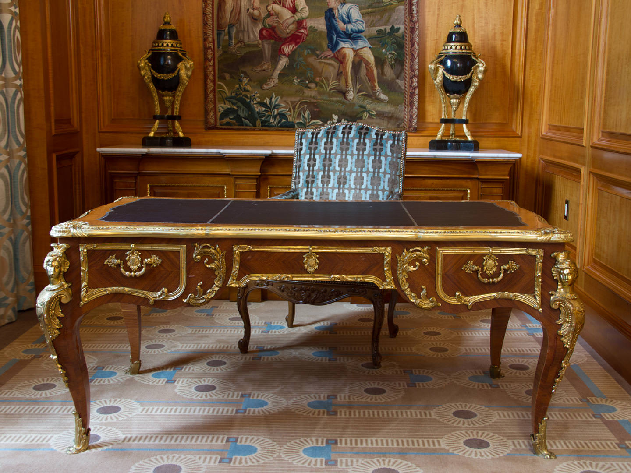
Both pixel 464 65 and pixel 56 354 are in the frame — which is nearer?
pixel 56 354

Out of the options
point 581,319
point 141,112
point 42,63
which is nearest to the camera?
point 581,319

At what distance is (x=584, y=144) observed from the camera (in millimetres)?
3525

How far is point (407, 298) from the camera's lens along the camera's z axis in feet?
7.13

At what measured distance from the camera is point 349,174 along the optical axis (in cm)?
341

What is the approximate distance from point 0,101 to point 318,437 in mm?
2551

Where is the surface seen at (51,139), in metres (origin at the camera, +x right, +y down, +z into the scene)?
(-1.63, -0.60, 4.00)

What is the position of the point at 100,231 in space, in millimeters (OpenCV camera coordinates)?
(-701, -18, 2111)

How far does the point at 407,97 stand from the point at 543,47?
96 cm

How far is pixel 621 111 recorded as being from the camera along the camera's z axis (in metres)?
3.10

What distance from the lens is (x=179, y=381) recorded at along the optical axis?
9.37 feet

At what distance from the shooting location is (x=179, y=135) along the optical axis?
4.47 meters

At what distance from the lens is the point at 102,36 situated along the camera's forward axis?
453 cm

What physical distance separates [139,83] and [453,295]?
3.24 m

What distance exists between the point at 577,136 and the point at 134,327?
104 inches

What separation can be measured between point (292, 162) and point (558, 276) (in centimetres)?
238

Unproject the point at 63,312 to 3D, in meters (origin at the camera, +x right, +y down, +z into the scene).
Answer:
(-0.83, 0.25, 2.13)

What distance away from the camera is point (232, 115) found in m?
4.57

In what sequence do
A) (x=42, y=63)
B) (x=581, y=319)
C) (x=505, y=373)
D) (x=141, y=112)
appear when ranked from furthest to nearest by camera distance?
(x=141, y=112), (x=42, y=63), (x=505, y=373), (x=581, y=319)

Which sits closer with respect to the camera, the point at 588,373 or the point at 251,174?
the point at 588,373

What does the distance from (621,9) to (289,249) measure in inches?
85.2

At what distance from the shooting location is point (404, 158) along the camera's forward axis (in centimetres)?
338

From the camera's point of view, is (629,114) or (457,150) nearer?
(629,114)
